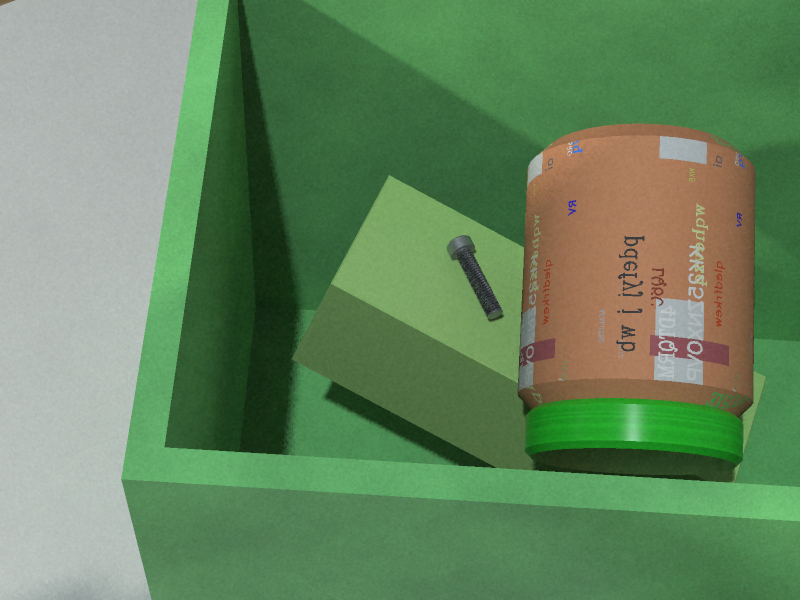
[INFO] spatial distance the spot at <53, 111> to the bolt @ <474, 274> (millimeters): 306
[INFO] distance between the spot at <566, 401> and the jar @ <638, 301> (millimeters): 37
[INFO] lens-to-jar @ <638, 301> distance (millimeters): 439
